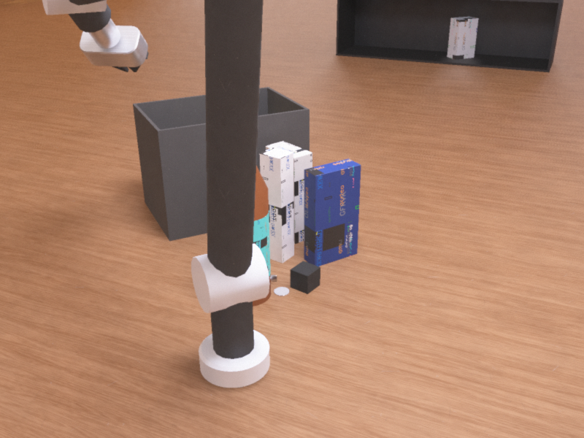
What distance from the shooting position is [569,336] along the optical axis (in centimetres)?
91.3

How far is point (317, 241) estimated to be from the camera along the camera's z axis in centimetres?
107.8

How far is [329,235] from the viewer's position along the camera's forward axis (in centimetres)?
108.8

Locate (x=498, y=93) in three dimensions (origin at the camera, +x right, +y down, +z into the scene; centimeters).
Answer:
(71.9, -43.7, 216.2)

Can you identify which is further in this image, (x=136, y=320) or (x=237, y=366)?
(x=136, y=320)

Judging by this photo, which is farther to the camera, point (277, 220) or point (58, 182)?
point (58, 182)

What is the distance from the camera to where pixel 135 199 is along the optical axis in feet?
4.499

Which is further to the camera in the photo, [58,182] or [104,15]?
[58,182]

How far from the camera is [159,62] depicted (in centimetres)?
266.8

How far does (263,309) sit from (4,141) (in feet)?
3.684

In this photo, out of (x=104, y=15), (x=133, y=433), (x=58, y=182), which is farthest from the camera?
(x=58, y=182)

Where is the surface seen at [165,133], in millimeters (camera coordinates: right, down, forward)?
(-225, -152, 1105)

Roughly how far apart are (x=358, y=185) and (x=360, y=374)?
1.180ft

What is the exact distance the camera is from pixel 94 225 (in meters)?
1.256

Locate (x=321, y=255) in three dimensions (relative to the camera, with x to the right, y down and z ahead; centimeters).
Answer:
(5.2, 6.5, 109.6)

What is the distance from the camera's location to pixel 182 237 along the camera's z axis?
1.202m

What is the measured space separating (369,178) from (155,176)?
523 millimetres

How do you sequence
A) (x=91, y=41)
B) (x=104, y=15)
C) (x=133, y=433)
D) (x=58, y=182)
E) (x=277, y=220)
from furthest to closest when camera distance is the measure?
(x=58, y=182), (x=277, y=220), (x=91, y=41), (x=104, y=15), (x=133, y=433)

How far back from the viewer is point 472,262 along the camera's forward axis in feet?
3.645

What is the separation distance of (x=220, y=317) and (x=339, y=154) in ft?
2.961

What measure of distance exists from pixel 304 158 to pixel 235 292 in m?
0.414

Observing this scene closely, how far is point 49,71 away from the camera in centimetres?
252.1

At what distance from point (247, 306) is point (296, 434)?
0.166 meters
